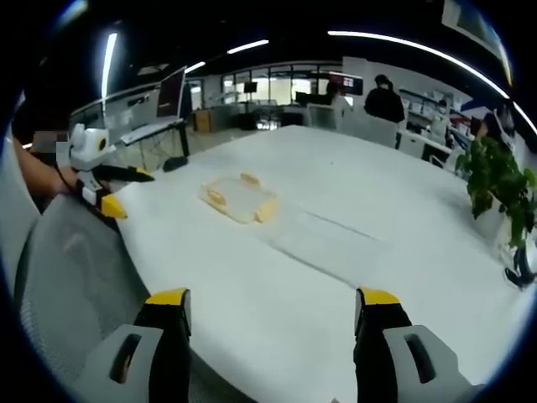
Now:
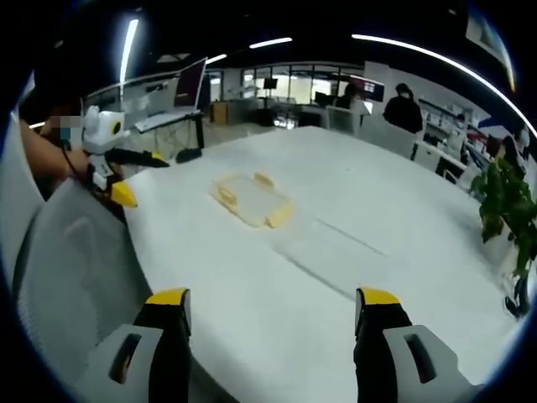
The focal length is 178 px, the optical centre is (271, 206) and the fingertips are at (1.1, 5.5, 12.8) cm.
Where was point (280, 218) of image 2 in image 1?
[267, 212]
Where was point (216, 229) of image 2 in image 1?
[208, 229]
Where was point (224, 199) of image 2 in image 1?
[213, 200]
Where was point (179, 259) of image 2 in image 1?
[174, 261]
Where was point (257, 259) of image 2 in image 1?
[249, 254]
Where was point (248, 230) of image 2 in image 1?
[238, 227]
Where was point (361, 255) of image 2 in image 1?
[352, 242]
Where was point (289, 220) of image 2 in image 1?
[277, 214]
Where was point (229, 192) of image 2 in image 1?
[218, 193]
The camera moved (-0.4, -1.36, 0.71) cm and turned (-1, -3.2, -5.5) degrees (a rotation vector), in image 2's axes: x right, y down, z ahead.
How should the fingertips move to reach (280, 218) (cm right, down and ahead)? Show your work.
Same point in image 1: (267, 212)
Lens distortion: small
Without the rotation = (267, 212) rotated by (1, 3.2, 5.5) degrees = (277, 209)
Shift in y = 209 - 218 = -9 px, too small to triangulate
Depth ~ 32.5 cm
Right of the camera = (x - centre x) * depth / focal length = (280 - 271) * 32.5 / 178 = 1.6 cm
Down from the camera = (y - centre y) * depth / focal length = (218 - 206) * 32.5 / 178 = 2.2 cm
Offset = (right, down, depth) - fingertips = (1.6, 2.2, 32.5) - (1.1, 5.5, 12.8) = (0.5, -3.3, 19.7) cm
Is that point where the fingertips would close? no
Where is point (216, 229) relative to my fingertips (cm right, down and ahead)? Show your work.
Same point in image 1: (208, 229)
Lens distortion: small
Without the rotation = (208, 229) rotated by (1, 3.2, 5.5) degrees = (217, 220)
Shift in y = 220 - 229 = -9 px, too small to triangulate
Depth ~ 30.0 cm
Right of the camera ~ -9.5 cm
Down from the camera ~ 4.0 cm
Offset = (right, down, depth) - fingertips = (-9.5, 4.0, 30.0) - (1.1, 5.5, 12.8) = (-10.6, -1.5, 17.2) cm
Is that point where the fingertips would close? no
